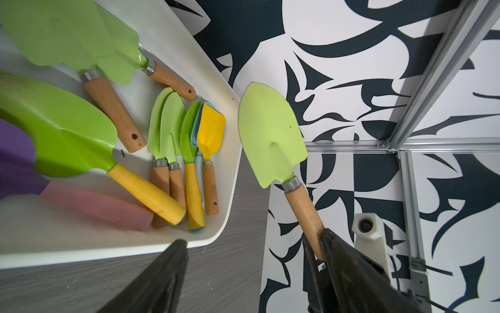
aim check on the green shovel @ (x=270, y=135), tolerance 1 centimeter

no

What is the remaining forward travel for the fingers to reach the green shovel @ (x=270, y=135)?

10.2 centimeters

